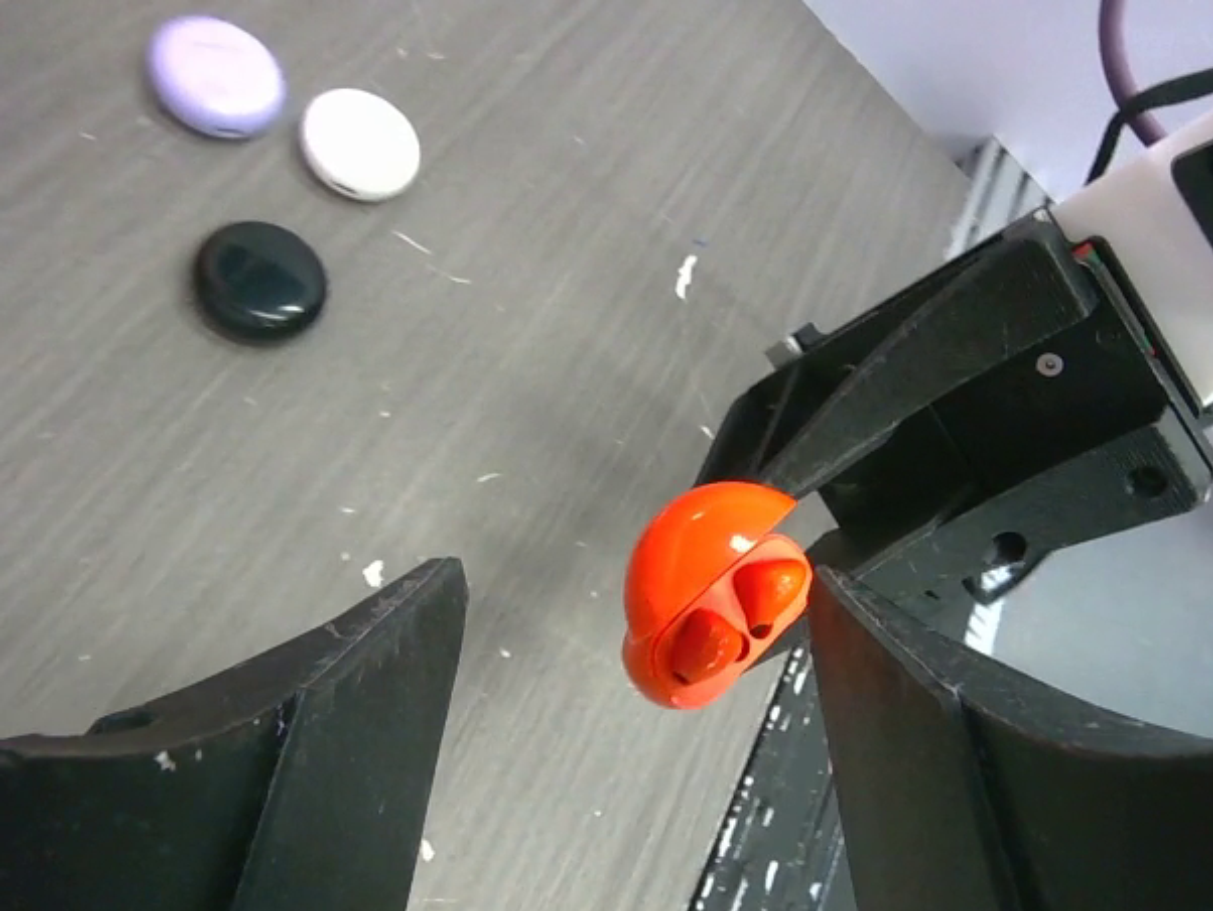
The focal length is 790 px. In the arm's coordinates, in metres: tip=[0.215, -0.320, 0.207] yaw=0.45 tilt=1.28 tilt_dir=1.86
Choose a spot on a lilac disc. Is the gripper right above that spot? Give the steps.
Lilac disc: at (216, 79)
Where the gripper would land: (399, 681)
Error right in the image ≈ -0.107 m
Error up in the image ≈ 0.225 m
Image right, in the arm's axes = (cos(yaw), sin(yaw)) = (cos(0.45), sin(0.45)) = (0.900, 0.435)
Image up, in the arm's axes = (-sin(yaw), cos(yaw)) = (-0.435, 0.900)
Move = error right × image right + error up × image up = -0.107 × (0.900, 0.435) + 0.225 × (-0.435, 0.900) = (-0.194, 0.156) m
Goal = tip + move = (0.215, -0.320) + (-0.194, 0.156) = (0.021, -0.164) m
Distance to move = √((-0.194)² + 0.156²) = 0.249 m
Lined up (within 0.02 m)? 0.249 ≥ 0.02, so no
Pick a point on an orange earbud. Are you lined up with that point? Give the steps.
Orange earbud: at (714, 535)
Where the gripper would land: (399, 681)
Error right in the image ≈ 0.016 m
Error up in the image ≈ 0.010 m
Image right, in the arm's axes = (cos(yaw), sin(yaw)) = (cos(0.45), sin(0.45)) = (0.900, 0.435)
Image up, in the arm's axes = (-sin(yaw), cos(yaw)) = (-0.435, 0.900)
Move = error right × image right + error up × image up = 0.016 × (0.900, 0.435) + 0.010 × (-0.435, 0.900) = (0.010, 0.016) m
Goal = tip + move = (0.215, -0.320) + (0.010, 0.016) = (0.225, -0.304) m
Distance to move = √(0.010² + 0.016²) = 0.019 m
Lined up (within 0.02 m)? 0.019 < 0.02, so yes
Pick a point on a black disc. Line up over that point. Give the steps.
Black disc: at (262, 281)
Where the gripper would land: (399, 681)
Error right in the image ≈ -0.075 m
Error up in the image ≈ 0.142 m
Image right, in the arm's axes = (cos(yaw), sin(yaw)) = (cos(0.45), sin(0.45)) = (0.900, 0.435)
Image up, in the arm's axes = (-sin(yaw), cos(yaw)) = (-0.435, 0.900)
Move = error right × image right + error up × image up = -0.075 × (0.900, 0.435) + 0.142 × (-0.435, 0.900) = (-0.129, 0.095) m
Goal = tip + move = (0.215, -0.320) + (-0.129, 0.095) = (0.086, -0.225) m
Distance to move = √((-0.129)² + 0.095²) = 0.160 m
Lined up to begin with (within 0.02 m)? 0.160 ≥ 0.02, so no
